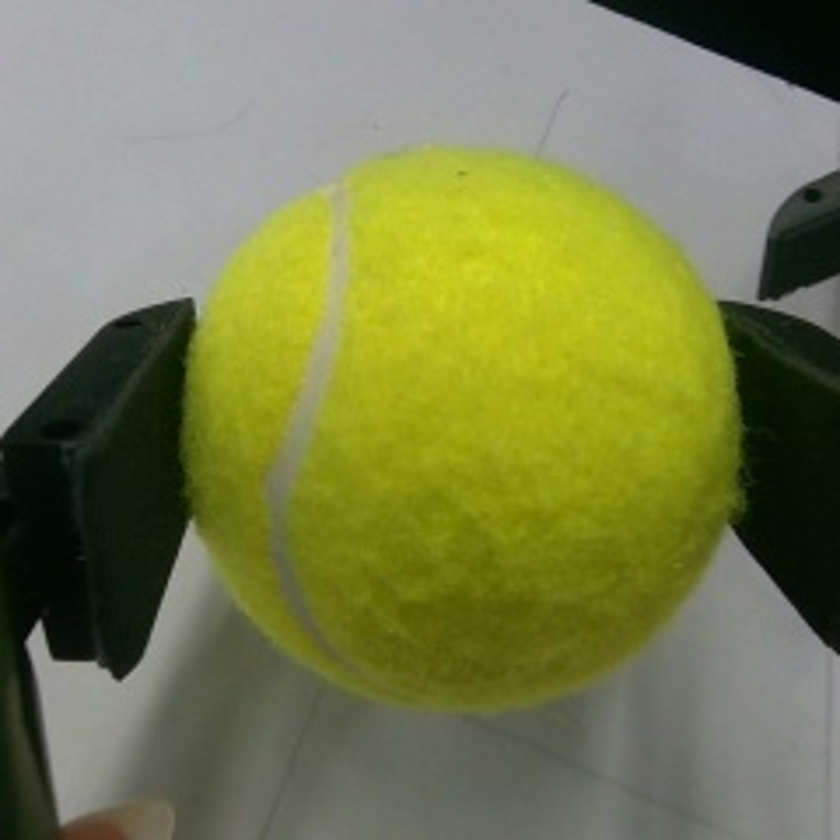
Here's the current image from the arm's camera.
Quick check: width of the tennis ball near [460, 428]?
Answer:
63 millimetres.
